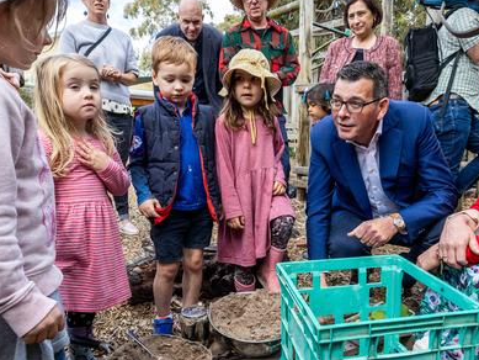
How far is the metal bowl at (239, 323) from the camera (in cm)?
181.2
